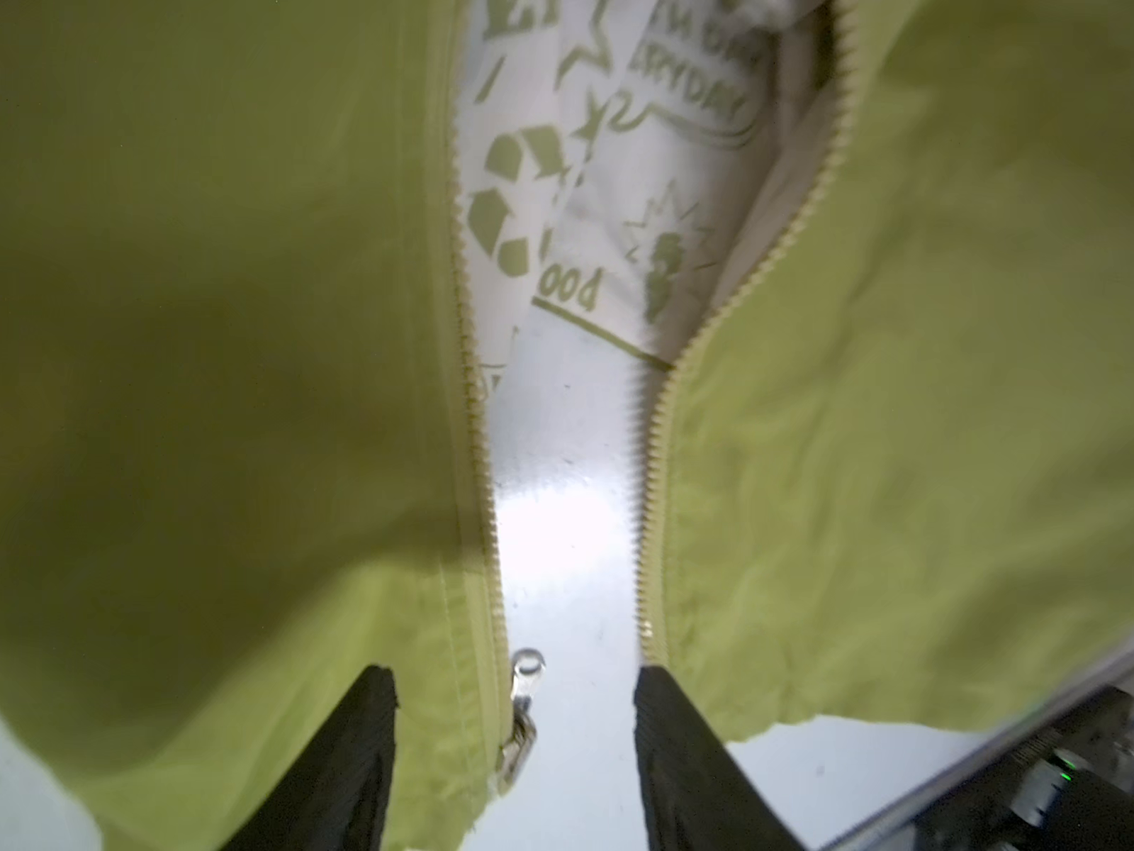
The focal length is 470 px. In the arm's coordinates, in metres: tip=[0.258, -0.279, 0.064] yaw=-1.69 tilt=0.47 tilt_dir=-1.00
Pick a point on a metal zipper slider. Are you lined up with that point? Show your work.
Metal zipper slider: at (529, 663)
Where the gripper would land: (450, 581)
Gap right in the picture ≈ 0.027 m
Gap up in the picture ≈ -0.033 m
Picture right, in the arm's axes = (cos(yaw), sin(yaw)) = (cos(-1.69), sin(-1.69)) = (-0.119, -0.993)
Picture up, in the arm's axes = (-sin(yaw), cos(yaw)) = (0.993, -0.119)
Move = gap right × picture right + gap up × picture up = 0.027 × (-0.119, -0.993) + (-0.033) × (0.993, -0.119) = (-0.036, -0.023) m
New position = tip + move = (0.258, -0.279) + (-0.036, -0.023) = (0.222, -0.302) m
Distance to move = √((-0.036)² + (-0.023)²) = 0.043 m
Lined up (within 0.02 m)? 0.043 ≥ 0.02, so no
